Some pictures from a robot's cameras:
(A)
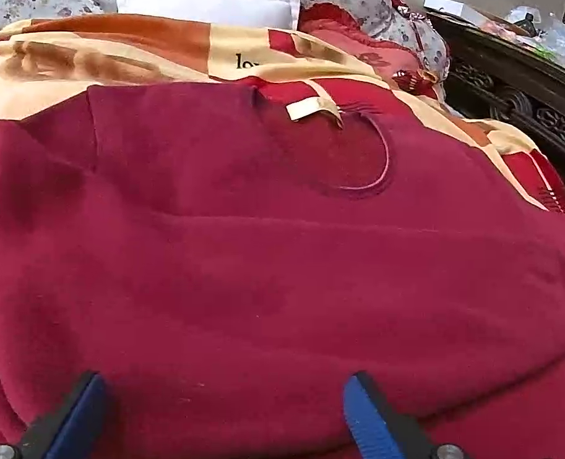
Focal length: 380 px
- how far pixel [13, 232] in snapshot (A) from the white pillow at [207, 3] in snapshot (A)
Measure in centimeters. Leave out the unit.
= 76.5
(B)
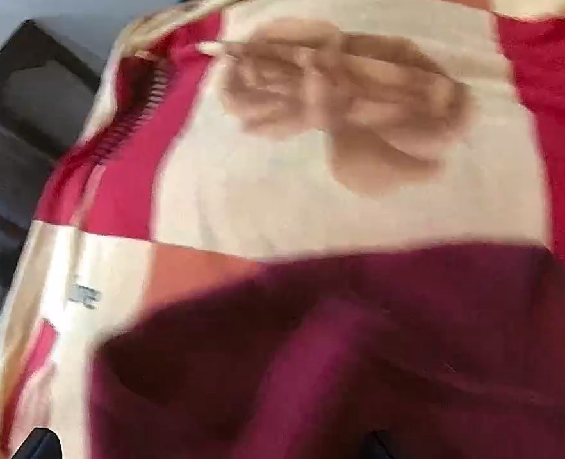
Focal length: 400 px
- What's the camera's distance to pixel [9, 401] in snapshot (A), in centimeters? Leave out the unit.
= 9.0
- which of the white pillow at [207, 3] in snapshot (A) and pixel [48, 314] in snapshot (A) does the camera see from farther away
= white pillow at [207, 3] in snapshot (A)
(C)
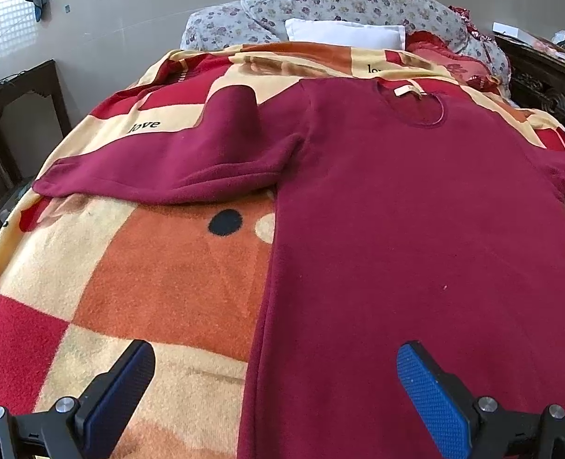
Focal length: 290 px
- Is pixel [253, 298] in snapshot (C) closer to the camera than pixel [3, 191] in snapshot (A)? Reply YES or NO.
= NO
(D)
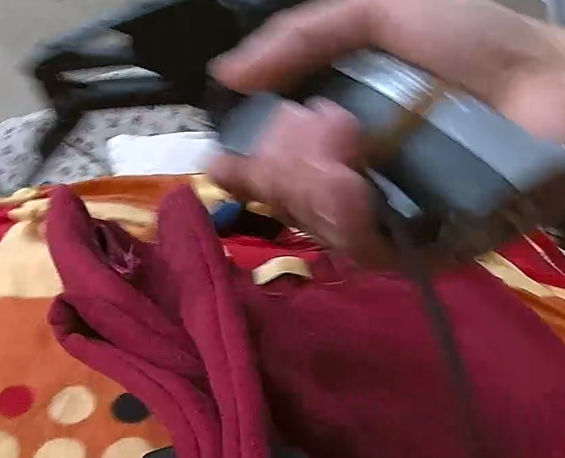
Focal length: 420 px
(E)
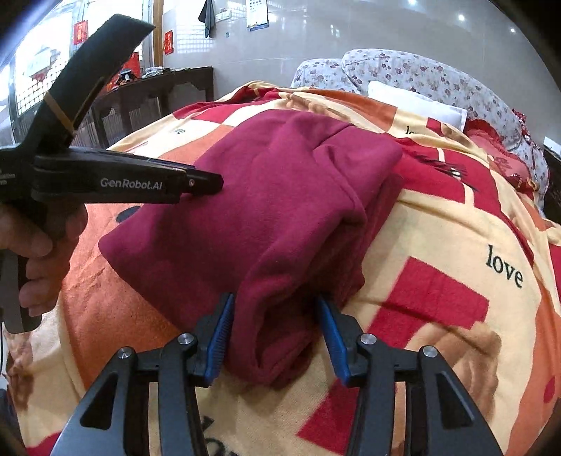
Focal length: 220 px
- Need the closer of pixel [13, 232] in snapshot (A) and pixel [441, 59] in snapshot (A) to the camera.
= pixel [13, 232] in snapshot (A)
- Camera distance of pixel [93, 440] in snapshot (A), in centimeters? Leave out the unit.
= 8.3
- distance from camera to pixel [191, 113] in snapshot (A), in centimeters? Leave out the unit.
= 22.8
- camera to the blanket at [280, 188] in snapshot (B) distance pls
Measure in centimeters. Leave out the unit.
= 22.4
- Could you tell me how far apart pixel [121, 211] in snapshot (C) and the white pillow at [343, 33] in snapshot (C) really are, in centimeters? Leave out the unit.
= 91.8
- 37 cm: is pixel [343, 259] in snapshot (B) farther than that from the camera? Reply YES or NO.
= NO
